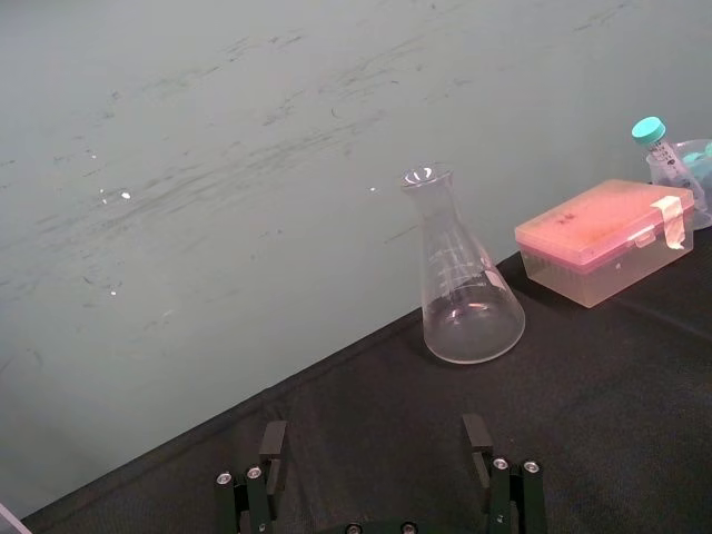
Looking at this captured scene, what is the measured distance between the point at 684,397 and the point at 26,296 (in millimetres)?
653

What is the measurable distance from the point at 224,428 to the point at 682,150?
0.450 metres

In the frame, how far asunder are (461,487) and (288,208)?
0.431 m

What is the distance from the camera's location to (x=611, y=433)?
0.764ft

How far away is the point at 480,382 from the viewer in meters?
0.312

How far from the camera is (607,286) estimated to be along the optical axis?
0.323m

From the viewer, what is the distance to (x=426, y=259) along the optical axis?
333mm

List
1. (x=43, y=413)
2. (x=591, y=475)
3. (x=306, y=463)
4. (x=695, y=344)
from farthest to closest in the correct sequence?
(x=43, y=413)
(x=306, y=463)
(x=695, y=344)
(x=591, y=475)

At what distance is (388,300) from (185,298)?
292mm

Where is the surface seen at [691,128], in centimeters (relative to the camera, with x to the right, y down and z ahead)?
(56.1, -23.5, 73.9)

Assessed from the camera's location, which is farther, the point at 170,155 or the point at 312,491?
the point at 170,155

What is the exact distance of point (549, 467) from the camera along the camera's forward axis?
230mm

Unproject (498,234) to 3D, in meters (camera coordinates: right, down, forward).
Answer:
(0.220, -0.052, 0.698)

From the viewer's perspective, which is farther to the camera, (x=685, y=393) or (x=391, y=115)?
(x=391, y=115)

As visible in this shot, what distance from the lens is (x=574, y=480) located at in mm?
219

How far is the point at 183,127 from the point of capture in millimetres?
529

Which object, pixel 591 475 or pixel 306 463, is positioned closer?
pixel 591 475

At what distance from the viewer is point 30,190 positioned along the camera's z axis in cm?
50.3

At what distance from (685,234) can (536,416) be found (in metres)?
0.193

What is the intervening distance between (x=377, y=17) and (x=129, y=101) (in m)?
0.319

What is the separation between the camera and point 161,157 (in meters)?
0.532

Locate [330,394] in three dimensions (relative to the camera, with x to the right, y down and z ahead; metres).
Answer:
(-0.025, 0.108, 0.374)

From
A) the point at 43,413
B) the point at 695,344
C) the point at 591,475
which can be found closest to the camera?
the point at 591,475
